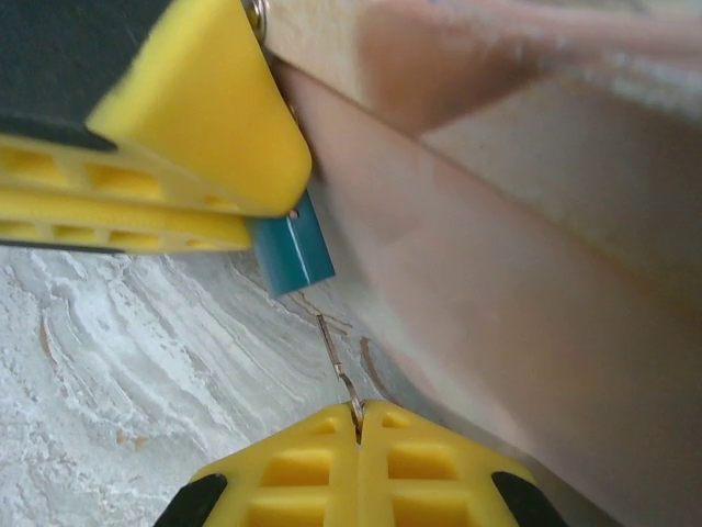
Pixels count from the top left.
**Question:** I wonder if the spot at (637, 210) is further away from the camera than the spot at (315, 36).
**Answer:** no

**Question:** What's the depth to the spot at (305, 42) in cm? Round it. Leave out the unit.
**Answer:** 7

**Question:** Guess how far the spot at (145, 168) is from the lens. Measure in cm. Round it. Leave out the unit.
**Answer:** 6

